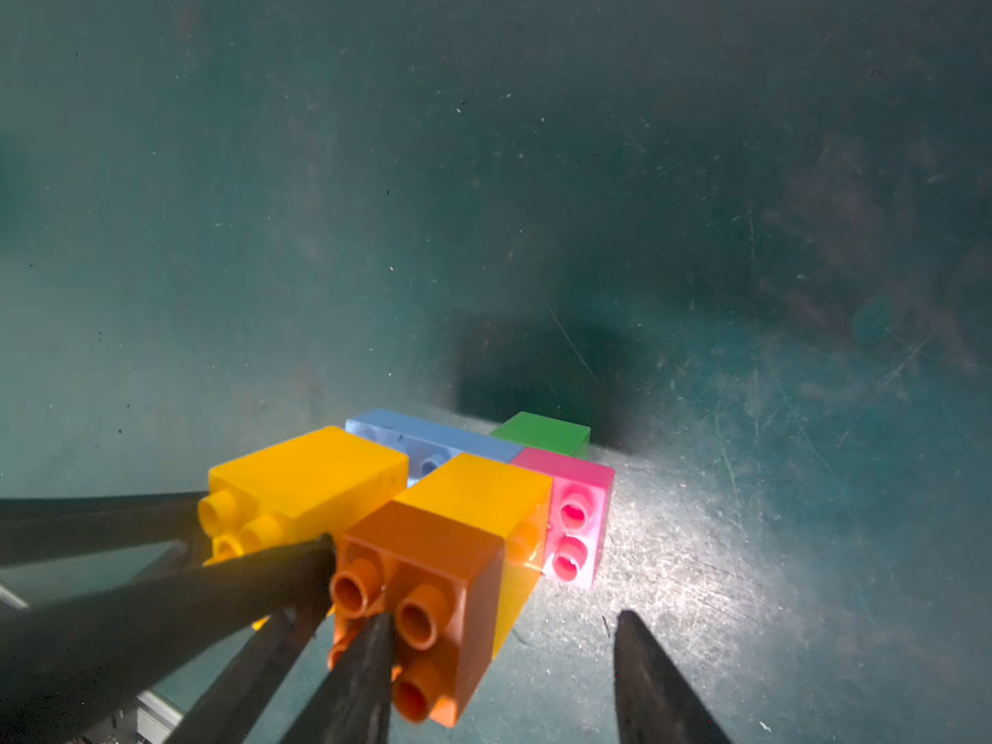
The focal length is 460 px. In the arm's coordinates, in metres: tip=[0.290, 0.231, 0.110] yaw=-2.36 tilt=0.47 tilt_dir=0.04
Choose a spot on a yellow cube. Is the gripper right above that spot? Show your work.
Yellow cube: pixel (288, 495)
Where the gripper would land: (492, 644)
Error right in the image ≈ -0.046 m
Error up in the image ≈ 0.026 m
Image right, in the arm's axes = (cos(yaw), sin(yaw)) = (cos(-2.36), sin(-2.36)) = (-0.710, -0.704)
Image up, in the arm's axes = (-sin(yaw), cos(yaw)) = (0.704, -0.710)
Move = error right × image right + error up × image up = -0.046 × (-0.710, -0.704) + 0.026 × (0.704, -0.710) = (0.051, 0.014) m
Goal = tip + move = (0.290, 0.231) + (0.051, 0.014) = (0.341, 0.245) m
Length of the move = √(0.051² + 0.014²) = 0.053 m
Lined up (within 0.02 m)? 0.053 ≥ 0.02, so no
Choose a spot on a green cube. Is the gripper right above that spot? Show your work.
Green cube: pixel (530, 429)
Where the gripper would land: (492, 644)
Error right in the image ≈ -0.015 m, after correcting for the viewing angle (in raw pixels, the point is right of the landing spot)
Error up in the image ≈ 0.023 m
Image right, in the arm's axes = (cos(yaw), sin(yaw)) = (cos(-2.36), sin(-2.36)) = (-0.710, -0.704)
Image up, in the arm's axes = (-sin(yaw), cos(yaw)) = (0.704, -0.710)
Move = error right × image right + error up × image up = -0.015 × (-0.710, -0.704) + 0.023 × (0.704, -0.710) = (0.027, -0.006) m
Goal = tip + move = (0.290, 0.231) + (0.027, -0.006) = (0.317, 0.225) m
Length of the move = √(0.027² + (-0.006)²) = 0.028 m
Lined up (within 0.02 m)? 0.028 ≥ 0.02, so no
